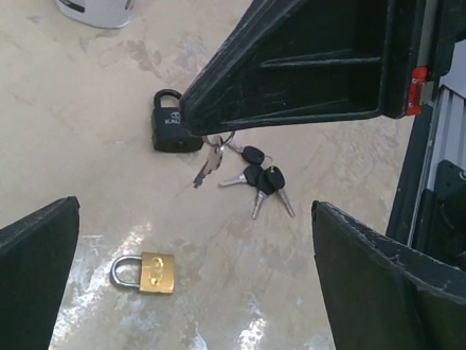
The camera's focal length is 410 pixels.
- Verify: width of the brass padlock at (157, 275) > 0.071 meters?
A) Yes B) No
- B
- Let me check the distance from the brass padlock at (157, 275) to the key at (250, 174).
A) 0.253 meters B) 0.168 meters
- B
- Who's farther from the camera here, the black padlock at (171, 137) or the brass padlock at (157, 275)?
A) the black padlock B) the brass padlock
- A
- Could you estimate how far the key at (250, 174) is from the camera?
A) 0.775 meters B) 0.488 meters
- B
